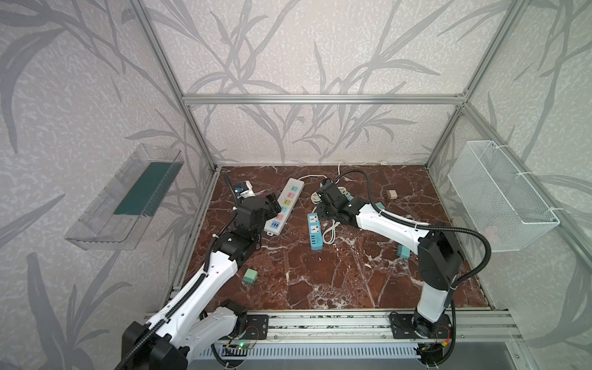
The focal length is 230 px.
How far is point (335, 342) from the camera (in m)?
0.738
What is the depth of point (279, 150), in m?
1.230
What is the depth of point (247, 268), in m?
0.890
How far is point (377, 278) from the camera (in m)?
0.864
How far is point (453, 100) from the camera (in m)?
0.973
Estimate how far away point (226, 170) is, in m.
1.231
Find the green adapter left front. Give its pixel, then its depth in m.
(250, 276), 0.847 m
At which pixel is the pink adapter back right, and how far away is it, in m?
(392, 195), 1.097 m
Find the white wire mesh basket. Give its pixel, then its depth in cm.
(515, 215), 61.7 cm
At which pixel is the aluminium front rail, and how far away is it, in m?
(260, 328), 0.749 m
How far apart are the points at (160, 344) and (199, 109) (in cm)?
91.9
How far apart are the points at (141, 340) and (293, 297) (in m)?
0.517
